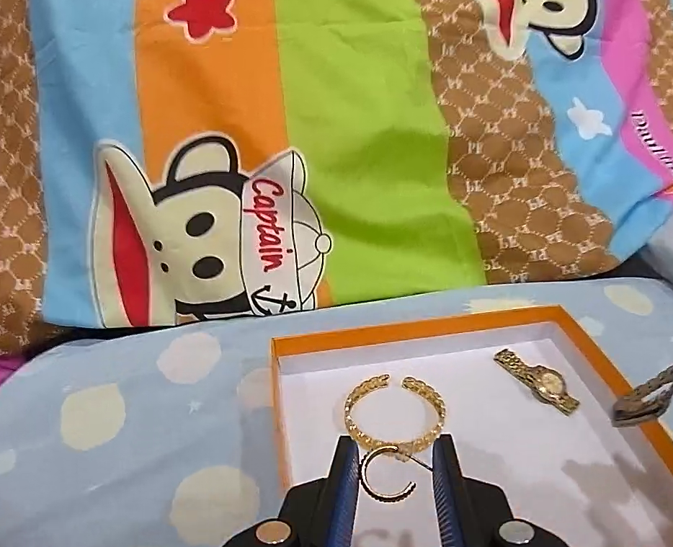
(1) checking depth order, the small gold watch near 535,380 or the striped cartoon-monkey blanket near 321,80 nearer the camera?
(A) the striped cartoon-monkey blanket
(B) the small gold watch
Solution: B
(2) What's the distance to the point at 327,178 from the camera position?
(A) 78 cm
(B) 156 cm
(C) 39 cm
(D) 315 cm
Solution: C
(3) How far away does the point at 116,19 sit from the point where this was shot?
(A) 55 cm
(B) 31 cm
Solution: B
